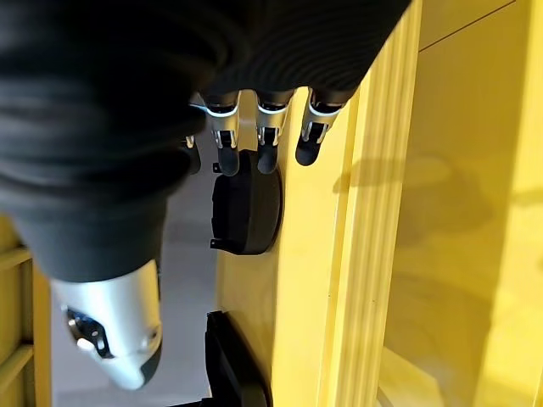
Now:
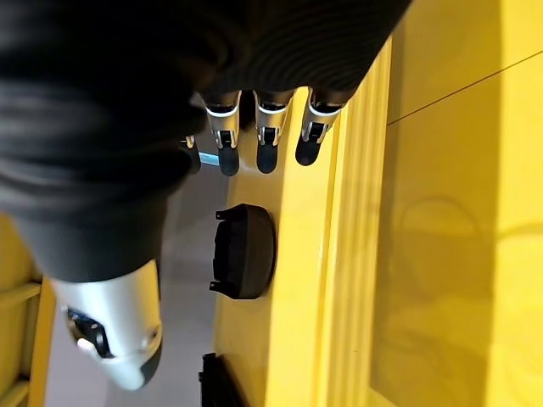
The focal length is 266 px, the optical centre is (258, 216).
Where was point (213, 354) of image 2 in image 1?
[219, 312]
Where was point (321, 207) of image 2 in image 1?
[341, 144]
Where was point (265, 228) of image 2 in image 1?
[270, 177]
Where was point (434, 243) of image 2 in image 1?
[447, 193]
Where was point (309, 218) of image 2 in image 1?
[324, 159]
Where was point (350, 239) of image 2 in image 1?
[376, 180]
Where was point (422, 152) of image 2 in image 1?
[438, 92]
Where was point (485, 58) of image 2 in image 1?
out of view
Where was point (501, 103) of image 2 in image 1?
[533, 31]
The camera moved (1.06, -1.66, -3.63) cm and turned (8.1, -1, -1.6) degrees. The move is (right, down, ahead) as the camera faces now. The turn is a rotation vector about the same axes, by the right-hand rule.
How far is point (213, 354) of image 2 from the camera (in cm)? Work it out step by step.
Same point in image 1: (219, 312)
Lens distortion: small
Without the rotation = (219, 312) rotated by (-8.1, 1, 1.6) degrees = (218, 356)
Disparity in x = 218 - 213 = 5 px, too small to triangulate
Depth ≈ 58.3 cm
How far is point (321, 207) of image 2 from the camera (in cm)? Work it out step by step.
Same point in image 1: (341, 144)
Lens distortion: small
Without the rotation = (341, 144) rotated by (-8.1, 1, 1.6) degrees = (345, 185)
Disparity in x = 345 - 321 = 24 px
Pixels from centre = 345 - 258 = 87 px
Depth = (focal length * move right - pixels from centre * move ahead) / disparity = (266 * 1.06 - 87 * (-3.63)) / 24 = (281.96 - (-315.81)) / 24 = 597.77 / 24 = 24.9 cm
